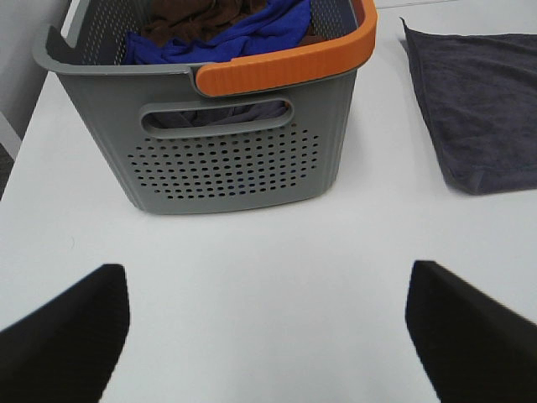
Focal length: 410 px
Would you say the grey basket at (226, 159) is left or right of the gripper?
left

How far forward until the jaws are level with the grey basket at (226, 159)?
9.9 in

